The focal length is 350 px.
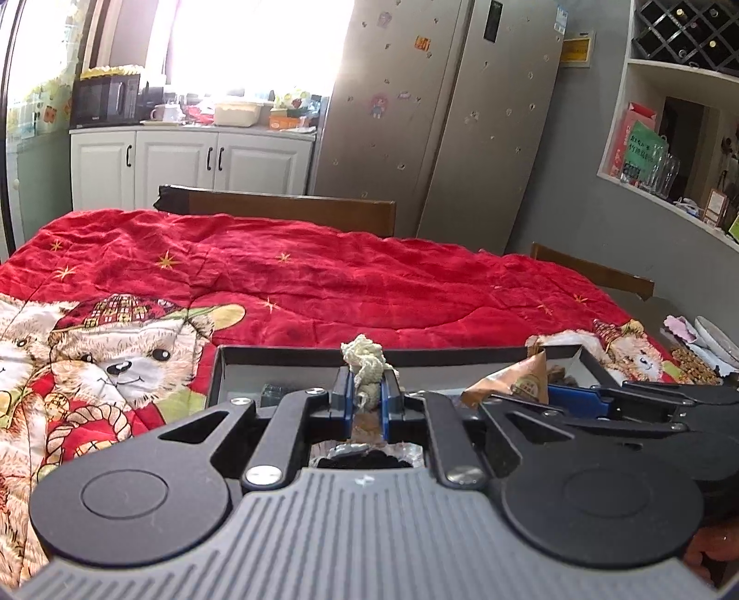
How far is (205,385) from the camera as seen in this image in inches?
8.28

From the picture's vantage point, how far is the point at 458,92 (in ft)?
3.688

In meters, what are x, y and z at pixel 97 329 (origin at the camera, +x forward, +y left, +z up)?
(0.218, 0.220, -0.030)

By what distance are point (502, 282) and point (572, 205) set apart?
1012mm

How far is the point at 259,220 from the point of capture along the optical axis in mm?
447

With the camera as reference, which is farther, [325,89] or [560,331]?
[325,89]

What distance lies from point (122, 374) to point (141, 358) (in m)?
0.020

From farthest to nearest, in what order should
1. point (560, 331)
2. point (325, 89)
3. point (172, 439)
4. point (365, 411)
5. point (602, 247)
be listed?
1. point (325, 89)
2. point (602, 247)
3. point (560, 331)
4. point (365, 411)
5. point (172, 439)

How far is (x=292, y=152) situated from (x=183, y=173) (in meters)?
0.545

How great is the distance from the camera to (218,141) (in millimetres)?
1390

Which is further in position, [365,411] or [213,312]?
[213,312]

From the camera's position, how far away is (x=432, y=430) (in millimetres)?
78

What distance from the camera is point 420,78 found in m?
1.081

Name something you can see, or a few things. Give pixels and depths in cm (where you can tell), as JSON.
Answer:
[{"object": "cream braided rope ring", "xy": [365, 365]}, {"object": "packet", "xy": [522, 381], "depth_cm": 17.7}]

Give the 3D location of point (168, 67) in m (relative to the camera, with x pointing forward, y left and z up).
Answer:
(1.468, 1.177, 1.348)

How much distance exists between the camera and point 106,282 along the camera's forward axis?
0.880ft

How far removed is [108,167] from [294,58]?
1.179 metres

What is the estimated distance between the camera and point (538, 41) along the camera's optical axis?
102.3cm
